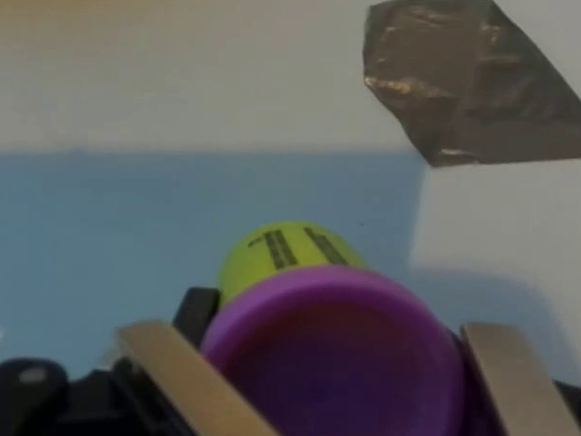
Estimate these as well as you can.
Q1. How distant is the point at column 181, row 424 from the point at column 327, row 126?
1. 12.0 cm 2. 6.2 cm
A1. 1.

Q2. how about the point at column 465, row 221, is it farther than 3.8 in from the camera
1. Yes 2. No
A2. 1.

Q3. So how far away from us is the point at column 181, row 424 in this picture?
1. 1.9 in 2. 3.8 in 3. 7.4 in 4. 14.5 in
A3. 2.

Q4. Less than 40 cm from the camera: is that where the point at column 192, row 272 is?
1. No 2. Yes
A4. 2.

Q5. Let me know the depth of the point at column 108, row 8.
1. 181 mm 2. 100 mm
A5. 1.

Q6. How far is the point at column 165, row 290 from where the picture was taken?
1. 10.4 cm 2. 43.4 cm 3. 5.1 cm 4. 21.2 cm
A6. 4.

